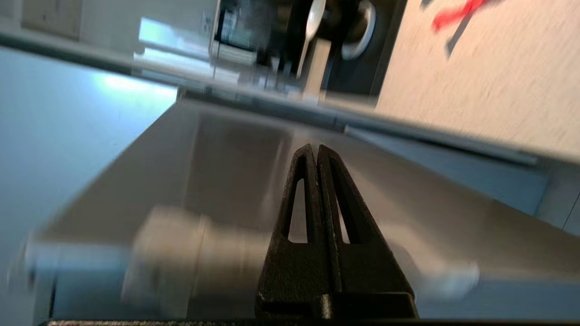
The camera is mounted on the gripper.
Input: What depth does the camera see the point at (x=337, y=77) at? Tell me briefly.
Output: The camera is 0.712 meters from the point at (x=337, y=77).
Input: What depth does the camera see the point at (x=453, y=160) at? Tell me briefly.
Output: The camera is 0.857 meters from the point at (x=453, y=160).
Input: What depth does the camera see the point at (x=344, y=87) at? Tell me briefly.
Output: The camera is 0.672 meters from the point at (x=344, y=87).
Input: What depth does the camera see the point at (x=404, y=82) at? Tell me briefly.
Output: The camera is 0.454 meters from the point at (x=404, y=82).
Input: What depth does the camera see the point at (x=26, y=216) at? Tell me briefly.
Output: The camera is 0.617 meters from the point at (x=26, y=216).
